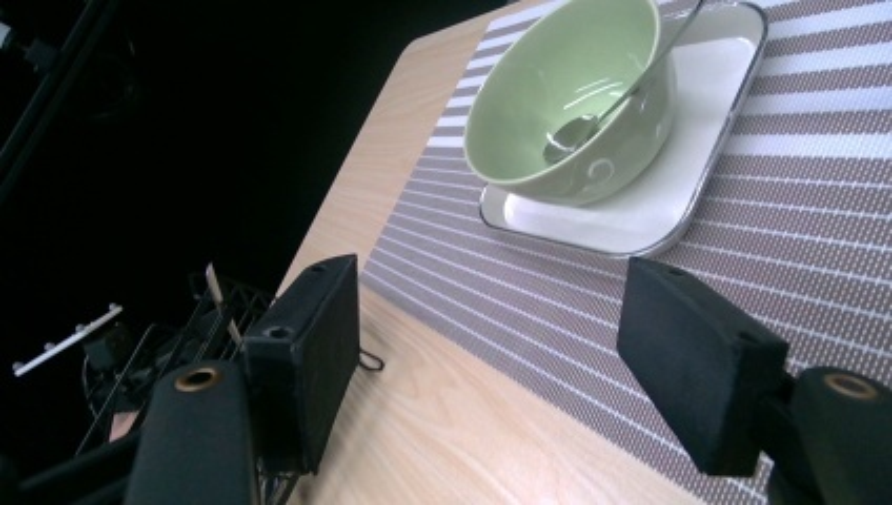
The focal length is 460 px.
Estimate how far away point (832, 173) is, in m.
0.190
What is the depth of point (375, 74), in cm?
125.0
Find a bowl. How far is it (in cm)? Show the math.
Location: (581, 55)
Edge pixels: (474, 103), (674, 103)
Apparent span = 674 − 474 = 200 px
True span ≈ 11.7 cm
Depth = focal length × true span ÷ apparent span = 460 × 11.7 ÷ 200 = 26.9 cm
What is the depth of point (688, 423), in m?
0.078
